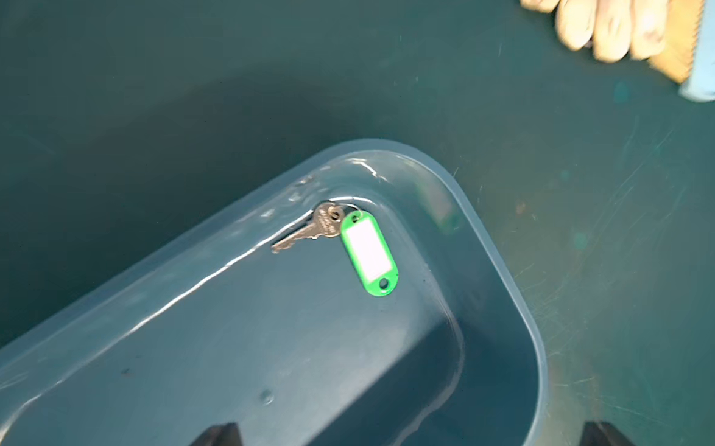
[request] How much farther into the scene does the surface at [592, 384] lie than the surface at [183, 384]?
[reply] 63 mm.
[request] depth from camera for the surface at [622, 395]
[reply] 285 mm.
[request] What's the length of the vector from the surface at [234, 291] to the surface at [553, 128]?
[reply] 223 mm.
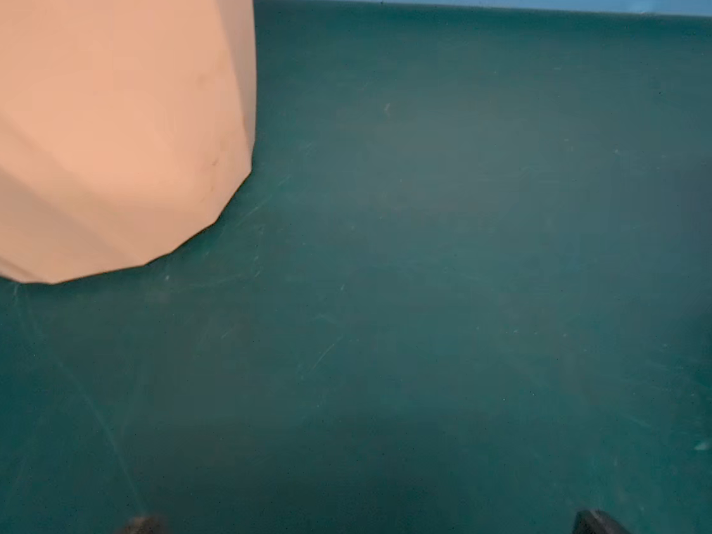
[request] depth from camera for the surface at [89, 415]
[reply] 150 mm.
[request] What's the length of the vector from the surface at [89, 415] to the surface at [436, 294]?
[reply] 135 mm.
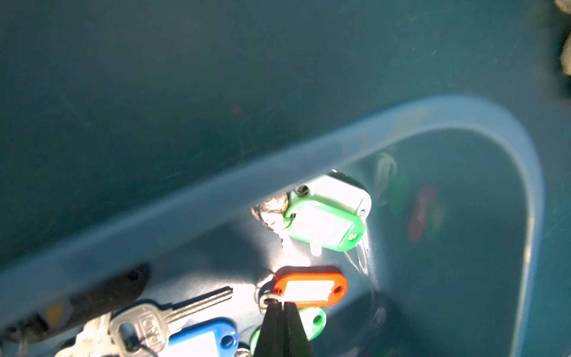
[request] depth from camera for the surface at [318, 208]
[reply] 98 mm.
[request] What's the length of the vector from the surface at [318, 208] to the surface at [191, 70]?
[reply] 78 mm.
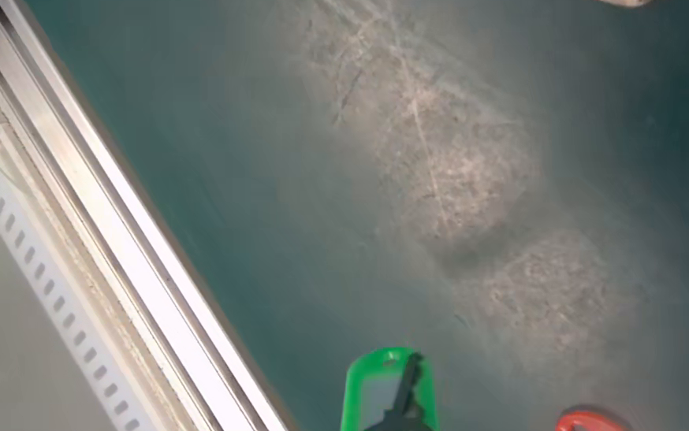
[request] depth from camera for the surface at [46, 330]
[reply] 310 mm.
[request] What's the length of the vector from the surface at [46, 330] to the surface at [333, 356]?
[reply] 208 mm.
